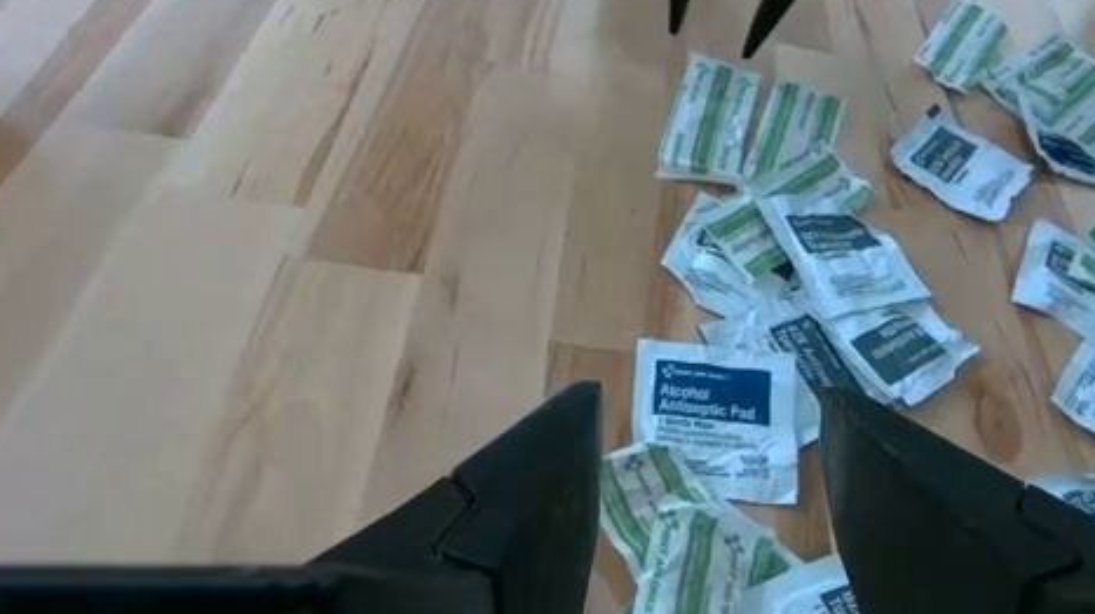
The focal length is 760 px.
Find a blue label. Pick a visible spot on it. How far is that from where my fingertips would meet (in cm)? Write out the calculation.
Where the fingertips would meet: pixel (724, 431), depth ≈ 11.0 cm
Blue label: pixel (721, 394), depth ≈ 24.1 cm
Ahead = object depth - fingertip depth = 24.1 - 11.0 = 13.1 cm
Right of the fingertips ≈ 1.1 cm
Down from the fingertips ≈ 1.1 cm
Total distance = √(ahead² + right² + down²) = √(13.1² + 1.1² + 1.1²) = 13.2 cm
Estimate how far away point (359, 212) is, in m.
0.261
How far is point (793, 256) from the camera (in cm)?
27.6
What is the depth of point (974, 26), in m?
0.421
